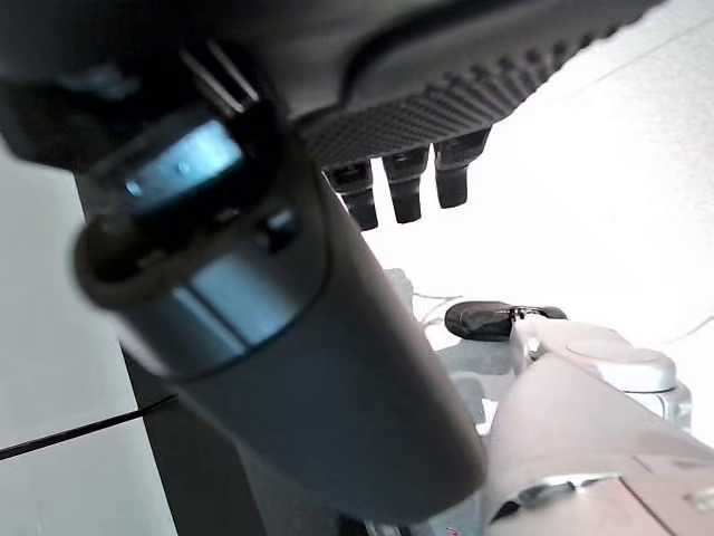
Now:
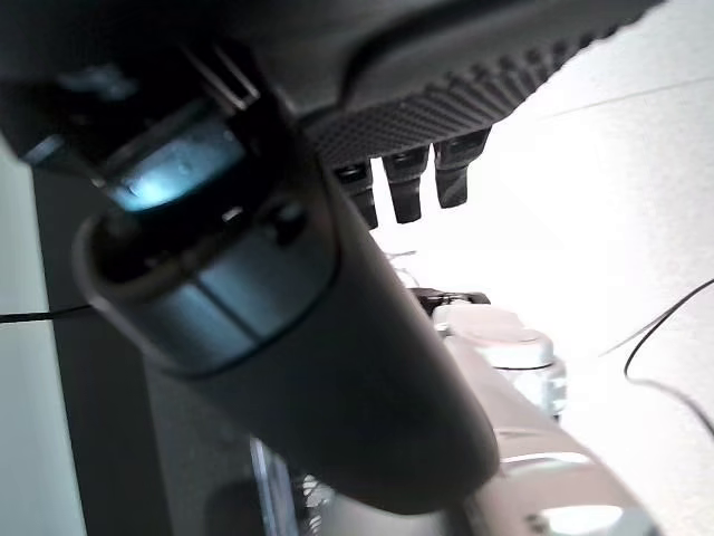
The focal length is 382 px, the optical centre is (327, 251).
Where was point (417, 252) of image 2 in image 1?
hidden
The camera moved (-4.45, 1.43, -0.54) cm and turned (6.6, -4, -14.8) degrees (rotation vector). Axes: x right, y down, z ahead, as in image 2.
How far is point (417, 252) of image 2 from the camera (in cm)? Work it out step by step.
Same point in image 1: hidden, so can't triangulate
Depth ≈ 65.7 cm
